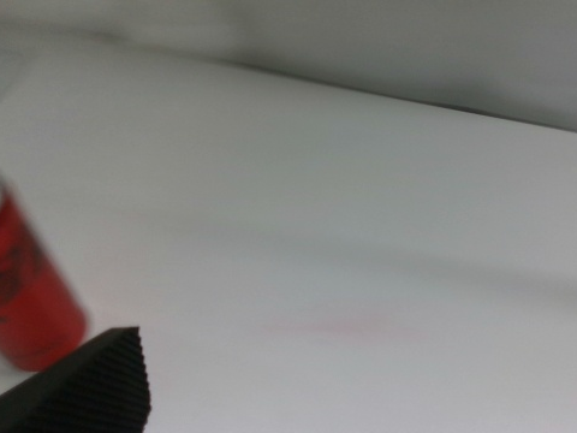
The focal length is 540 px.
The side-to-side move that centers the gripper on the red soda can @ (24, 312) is 8 in to the left.
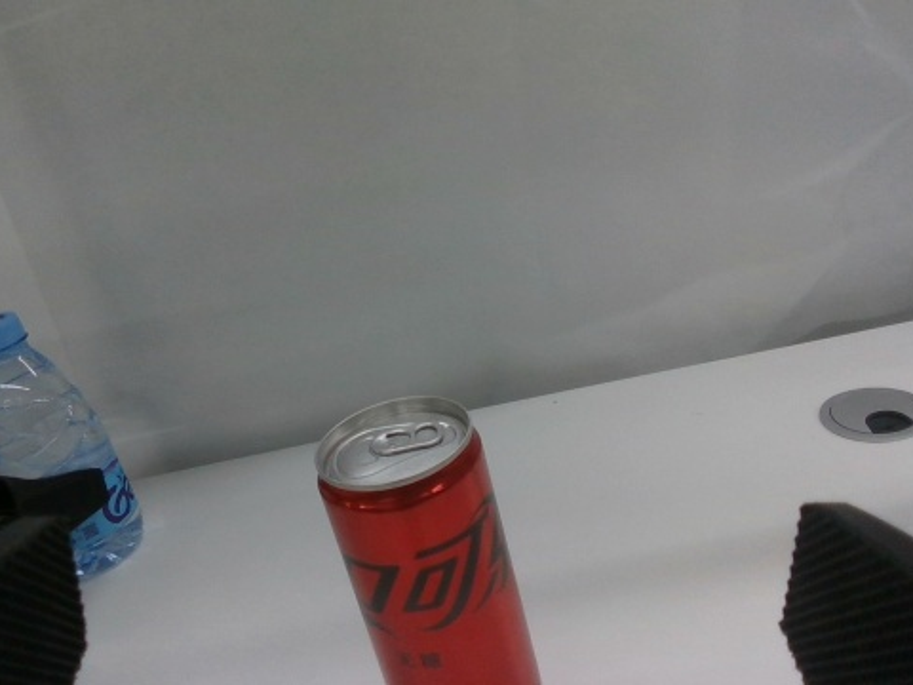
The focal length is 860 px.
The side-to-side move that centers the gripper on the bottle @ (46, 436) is 9 in to the left.
